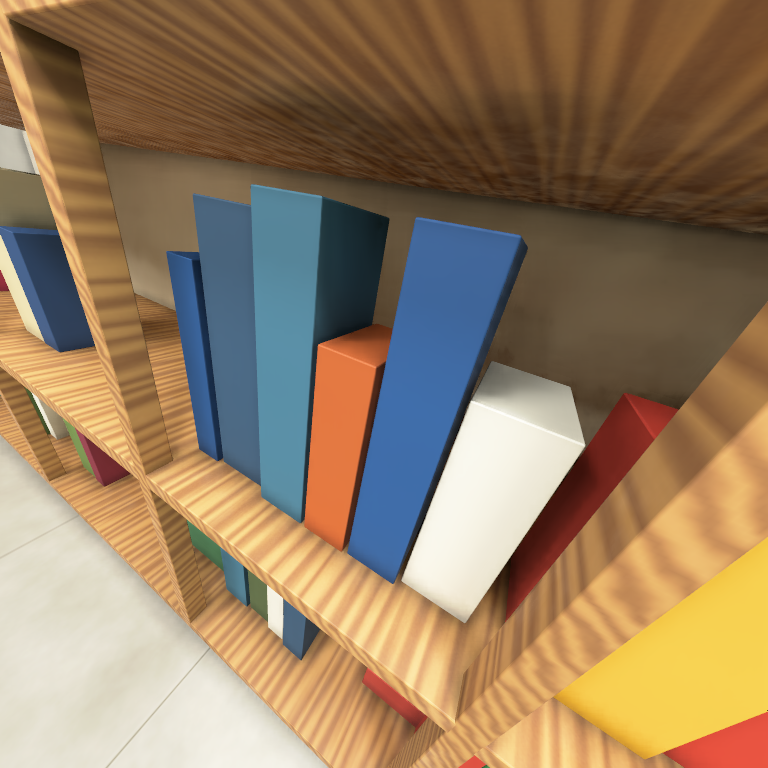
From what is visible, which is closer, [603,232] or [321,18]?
[321,18]

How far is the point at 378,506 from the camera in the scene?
0.313 m

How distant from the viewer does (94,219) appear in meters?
0.280

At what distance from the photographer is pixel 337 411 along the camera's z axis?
28.7cm

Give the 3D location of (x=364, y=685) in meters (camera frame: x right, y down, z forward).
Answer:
(-0.043, 0.659, 0.611)

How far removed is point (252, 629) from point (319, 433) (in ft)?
2.198

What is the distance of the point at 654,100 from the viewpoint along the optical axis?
149 mm

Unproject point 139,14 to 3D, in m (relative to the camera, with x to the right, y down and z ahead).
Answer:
(-0.147, -0.222, 0.168)

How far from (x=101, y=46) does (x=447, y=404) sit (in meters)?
0.394

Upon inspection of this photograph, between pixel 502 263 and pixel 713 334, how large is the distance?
47.2 cm

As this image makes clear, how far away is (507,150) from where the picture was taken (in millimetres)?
259

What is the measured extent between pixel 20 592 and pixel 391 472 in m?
1.056

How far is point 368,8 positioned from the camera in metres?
0.127

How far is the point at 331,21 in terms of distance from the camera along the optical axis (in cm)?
14.0

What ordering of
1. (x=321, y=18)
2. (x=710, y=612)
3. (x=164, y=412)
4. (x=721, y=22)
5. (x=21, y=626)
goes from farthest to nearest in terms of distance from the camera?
(x=21, y=626)
(x=164, y=412)
(x=710, y=612)
(x=321, y=18)
(x=721, y=22)

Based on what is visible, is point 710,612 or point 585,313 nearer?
point 710,612

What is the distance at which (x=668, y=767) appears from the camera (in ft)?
0.854

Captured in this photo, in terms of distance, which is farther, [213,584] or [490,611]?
[213,584]

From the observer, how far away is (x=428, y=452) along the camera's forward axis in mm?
256

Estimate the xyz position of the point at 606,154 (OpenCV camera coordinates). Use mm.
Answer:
(179, -184, 224)

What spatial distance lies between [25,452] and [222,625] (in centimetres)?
94.8

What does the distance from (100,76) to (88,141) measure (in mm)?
98

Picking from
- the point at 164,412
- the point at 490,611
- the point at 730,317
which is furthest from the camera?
the point at 164,412
